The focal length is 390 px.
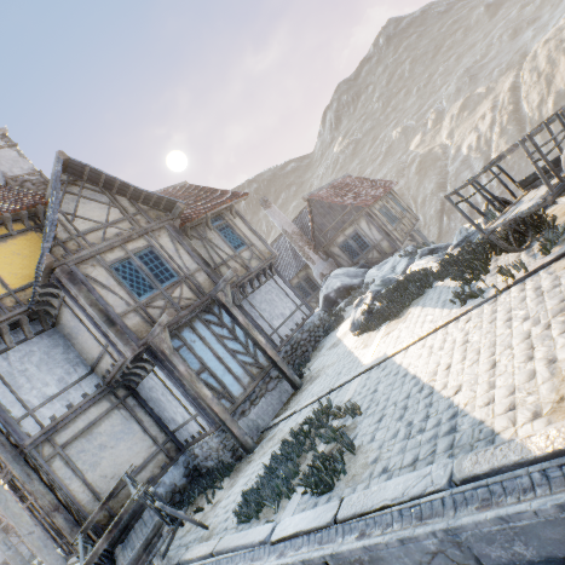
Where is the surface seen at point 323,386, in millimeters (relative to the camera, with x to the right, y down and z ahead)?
(1090, 2733, 10318)

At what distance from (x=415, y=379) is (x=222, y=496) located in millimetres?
5585

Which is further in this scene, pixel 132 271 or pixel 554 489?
pixel 132 271

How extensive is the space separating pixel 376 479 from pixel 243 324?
7.73 m

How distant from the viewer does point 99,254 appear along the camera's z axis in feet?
36.3

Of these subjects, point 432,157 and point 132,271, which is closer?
point 132,271

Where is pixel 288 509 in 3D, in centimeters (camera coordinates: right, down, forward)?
(9, 347, 604)

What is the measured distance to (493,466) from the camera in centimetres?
343

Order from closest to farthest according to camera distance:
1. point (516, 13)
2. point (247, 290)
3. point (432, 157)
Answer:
point (247, 290) → point (432, 157) → point (516, 13)

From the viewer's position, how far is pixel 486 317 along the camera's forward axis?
6.33 meters

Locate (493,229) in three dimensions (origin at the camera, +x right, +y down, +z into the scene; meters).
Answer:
(3.71, -0.95, 6.77)

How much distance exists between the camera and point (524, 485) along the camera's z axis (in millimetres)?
3193

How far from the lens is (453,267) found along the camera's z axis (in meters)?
9.28

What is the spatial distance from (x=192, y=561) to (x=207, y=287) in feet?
24.3

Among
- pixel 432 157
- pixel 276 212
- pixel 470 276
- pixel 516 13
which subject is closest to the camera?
pixel 470 276

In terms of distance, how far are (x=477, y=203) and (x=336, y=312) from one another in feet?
110

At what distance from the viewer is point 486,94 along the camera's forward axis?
5588cm

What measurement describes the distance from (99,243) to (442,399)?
32.7 feet

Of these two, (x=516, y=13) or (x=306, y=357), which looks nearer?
(x=306, y=357)

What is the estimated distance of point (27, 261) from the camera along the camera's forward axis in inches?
458

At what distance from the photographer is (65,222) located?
36.2ft

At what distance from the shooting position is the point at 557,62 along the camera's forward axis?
42308 mm

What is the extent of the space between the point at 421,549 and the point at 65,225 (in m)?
11.2
